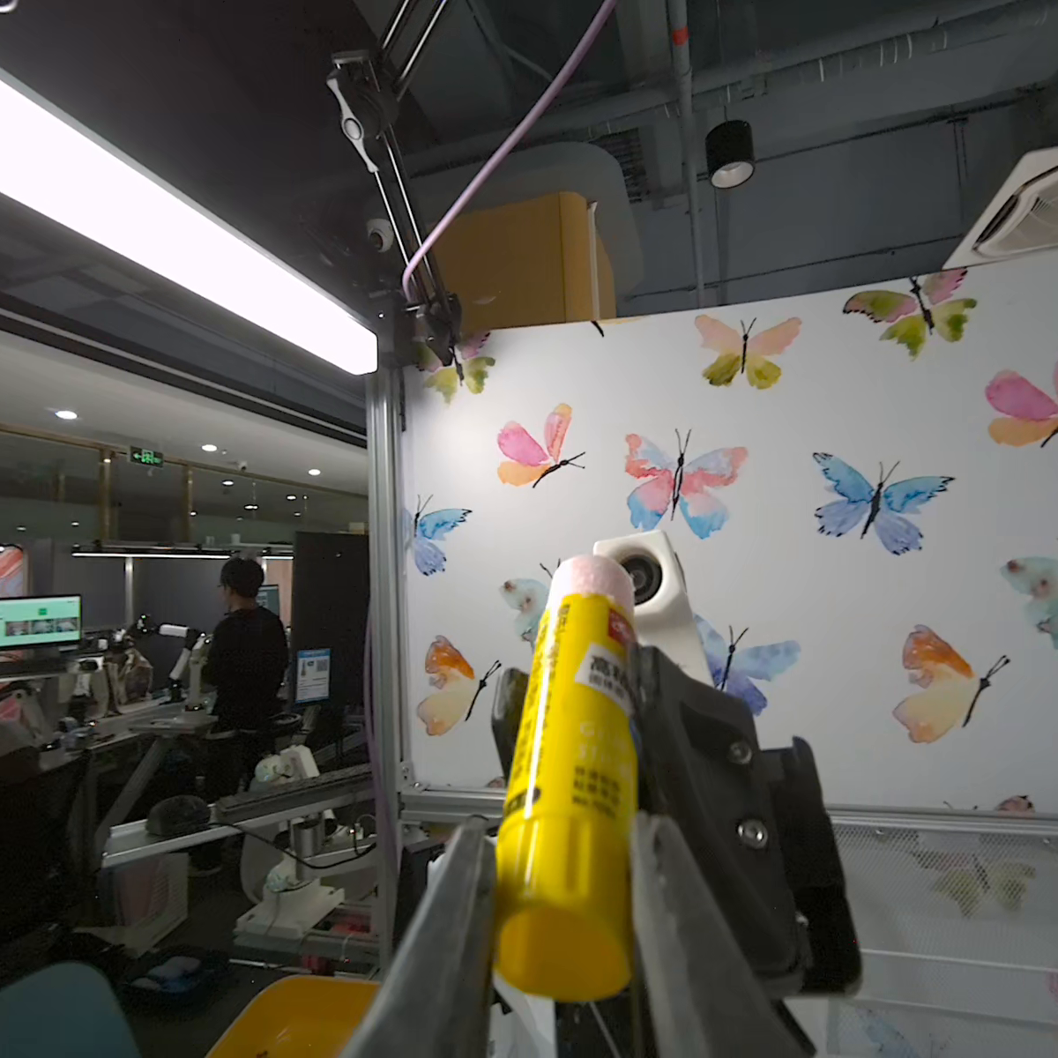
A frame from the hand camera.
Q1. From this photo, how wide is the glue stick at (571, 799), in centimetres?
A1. I'd estimate 2 cm.

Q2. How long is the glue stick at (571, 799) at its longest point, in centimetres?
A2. Around 9 cm, longest side.

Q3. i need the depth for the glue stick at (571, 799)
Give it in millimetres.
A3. It's about 99 mm away.

